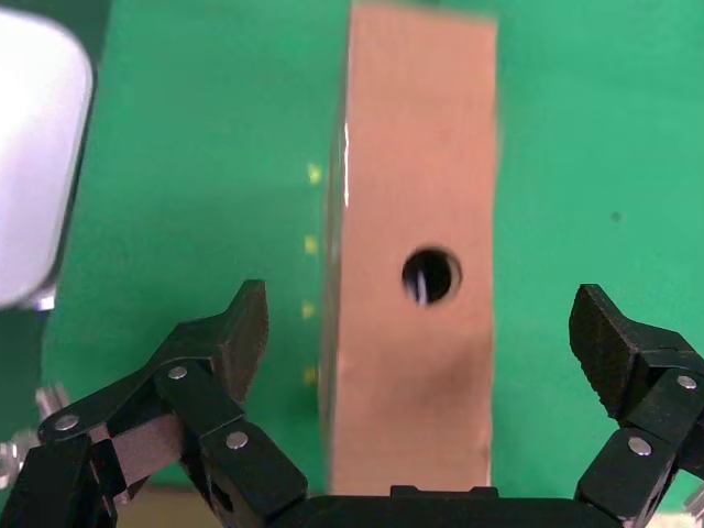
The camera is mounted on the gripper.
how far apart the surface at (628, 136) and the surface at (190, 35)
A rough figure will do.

407 millimeters

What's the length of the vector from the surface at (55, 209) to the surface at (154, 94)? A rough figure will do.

129 millimeters

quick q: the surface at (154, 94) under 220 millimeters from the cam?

no

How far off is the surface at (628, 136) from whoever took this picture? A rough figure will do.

426 millimeters

